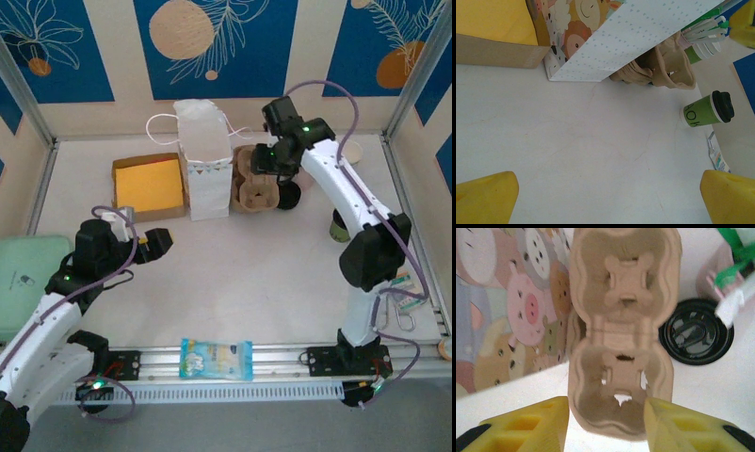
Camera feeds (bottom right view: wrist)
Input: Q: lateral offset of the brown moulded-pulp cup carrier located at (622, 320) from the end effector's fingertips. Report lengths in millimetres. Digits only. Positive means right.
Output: 15
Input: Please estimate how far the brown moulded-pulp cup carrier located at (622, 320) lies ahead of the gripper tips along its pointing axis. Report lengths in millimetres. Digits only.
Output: 109
